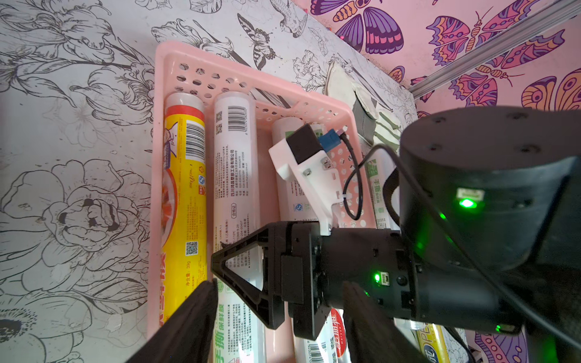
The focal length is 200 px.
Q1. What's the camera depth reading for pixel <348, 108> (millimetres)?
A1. 301 mm.

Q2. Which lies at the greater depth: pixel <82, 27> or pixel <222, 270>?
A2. Pixel <82, 27>.

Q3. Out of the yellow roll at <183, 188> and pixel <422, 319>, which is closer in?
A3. Pixel <422, 319>.

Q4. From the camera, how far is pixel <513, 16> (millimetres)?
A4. 510 mm.

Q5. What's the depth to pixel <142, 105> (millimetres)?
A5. 226 mm.

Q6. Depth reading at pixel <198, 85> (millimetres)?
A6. 212 mm.

